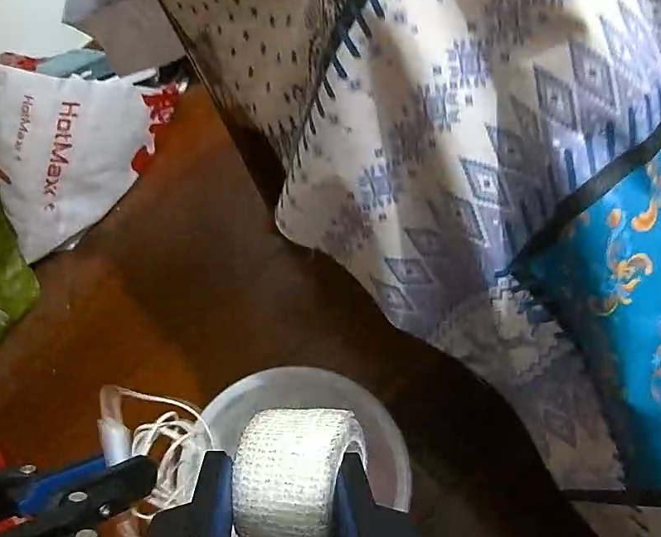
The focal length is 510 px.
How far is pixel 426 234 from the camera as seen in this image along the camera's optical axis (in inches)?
8.21

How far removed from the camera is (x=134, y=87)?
668 millimetres

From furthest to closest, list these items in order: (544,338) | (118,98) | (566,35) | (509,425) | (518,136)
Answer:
(118,98) → (509,425) → (544,338) → (518,136) → (566,35)

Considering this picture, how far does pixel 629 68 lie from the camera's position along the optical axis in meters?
0.142

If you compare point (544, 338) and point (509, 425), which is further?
point (509, 425)

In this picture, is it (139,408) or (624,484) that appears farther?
(139,408)

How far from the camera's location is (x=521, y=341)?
202 millimetres

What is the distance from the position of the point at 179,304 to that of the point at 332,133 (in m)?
0.488

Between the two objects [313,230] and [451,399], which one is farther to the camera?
[451,399]

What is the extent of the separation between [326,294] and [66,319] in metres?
0.372

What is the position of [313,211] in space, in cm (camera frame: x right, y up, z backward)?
(-0.7, 2.6, -23.1)

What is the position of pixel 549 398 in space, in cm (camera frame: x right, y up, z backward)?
(9.8, -5.4, -20.7)

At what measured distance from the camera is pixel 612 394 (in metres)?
0.166

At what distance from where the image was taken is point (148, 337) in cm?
62.3

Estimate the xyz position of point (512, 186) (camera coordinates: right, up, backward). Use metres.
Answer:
(0.068, 0.032, -0.181)

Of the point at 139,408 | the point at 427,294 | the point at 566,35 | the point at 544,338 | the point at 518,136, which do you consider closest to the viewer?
the point at 566,35

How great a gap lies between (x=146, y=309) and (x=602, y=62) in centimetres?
61.1

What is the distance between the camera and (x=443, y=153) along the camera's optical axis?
0.181 meters

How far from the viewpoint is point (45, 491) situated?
0.154 metres

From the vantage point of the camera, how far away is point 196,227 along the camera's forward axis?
684mm

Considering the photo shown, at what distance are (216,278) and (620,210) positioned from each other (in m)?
0.548

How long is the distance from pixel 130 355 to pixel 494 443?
45.5 cm

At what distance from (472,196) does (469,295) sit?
0.047 m
